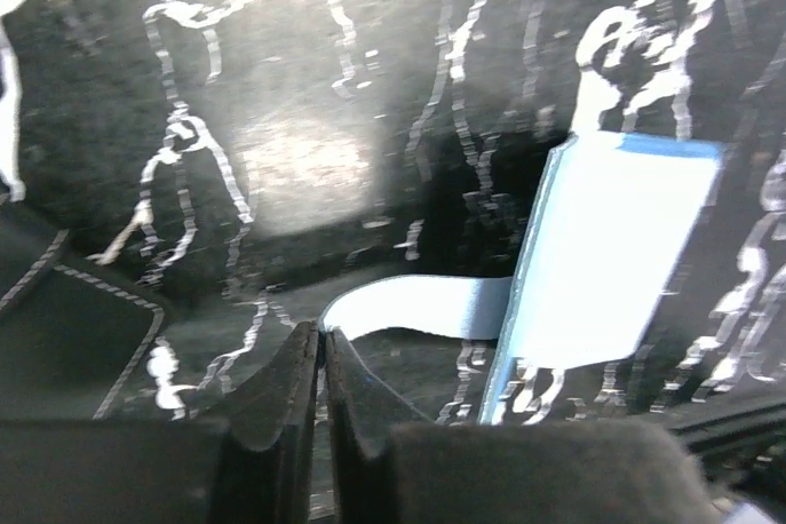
<question>If a right-to-left scan line sweeps across the photo, does it pass the gripper before or after the black wallet?</question>
<answer>before</answer>
<question>Sweeping sideways from the photo's centre, which direction gets you to the edge without ever passing the black wallet, right or left?</question>
<answer>right</answer>
